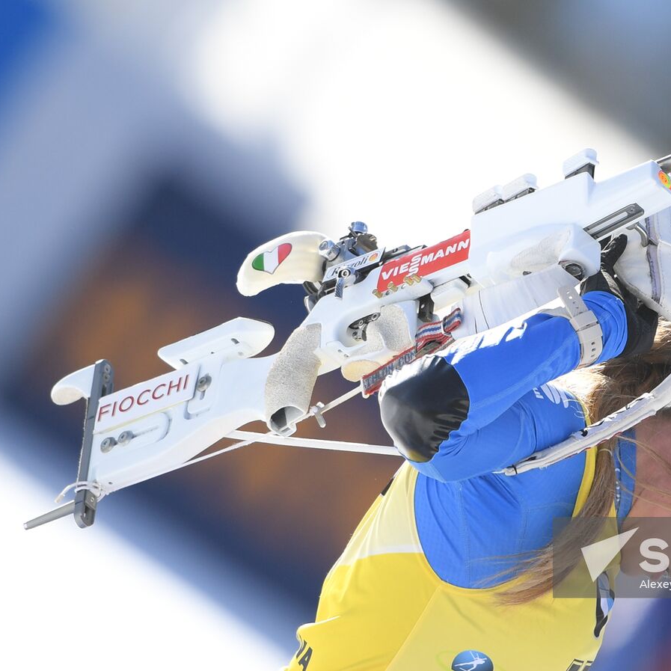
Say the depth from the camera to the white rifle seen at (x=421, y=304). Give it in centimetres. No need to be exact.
150 centimetres
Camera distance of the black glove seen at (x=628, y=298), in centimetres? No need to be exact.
142 centimetres
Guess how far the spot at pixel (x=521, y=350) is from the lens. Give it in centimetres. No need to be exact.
130 centimetres
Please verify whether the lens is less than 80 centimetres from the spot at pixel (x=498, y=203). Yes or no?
no
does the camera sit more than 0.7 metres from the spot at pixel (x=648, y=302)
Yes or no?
yes
